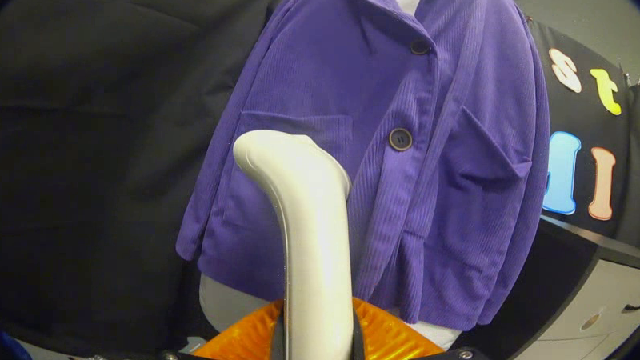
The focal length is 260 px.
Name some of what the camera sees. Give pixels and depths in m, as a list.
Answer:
- garment steamer (309, 248): 0.121 m
- purple corduroy button-front jacket (373, 152): 0.225 m

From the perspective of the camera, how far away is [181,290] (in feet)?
2.643

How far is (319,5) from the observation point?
26.0 cm

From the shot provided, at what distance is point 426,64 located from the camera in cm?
22.1

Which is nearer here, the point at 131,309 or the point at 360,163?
the point at 360,163

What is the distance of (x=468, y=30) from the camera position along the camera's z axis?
216mm

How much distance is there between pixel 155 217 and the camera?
0.701m

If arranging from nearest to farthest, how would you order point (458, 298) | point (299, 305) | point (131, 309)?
point (299, 305), point (458, 298), point (131, 309)

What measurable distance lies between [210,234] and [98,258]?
65.5 centimetres

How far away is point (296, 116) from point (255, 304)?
0.774ft

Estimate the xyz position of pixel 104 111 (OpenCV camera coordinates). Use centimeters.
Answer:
(-56.7, -21.3, 49.5)

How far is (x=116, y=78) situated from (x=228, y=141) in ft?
1.775

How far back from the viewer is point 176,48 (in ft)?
1.997

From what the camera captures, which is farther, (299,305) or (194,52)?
(194,52)

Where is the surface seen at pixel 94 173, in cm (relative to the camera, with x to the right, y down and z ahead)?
(-61.6, -2.7, 51.9)

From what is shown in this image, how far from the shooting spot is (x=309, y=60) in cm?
26.3

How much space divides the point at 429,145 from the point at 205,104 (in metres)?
0.732

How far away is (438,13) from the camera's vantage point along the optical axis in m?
0.230
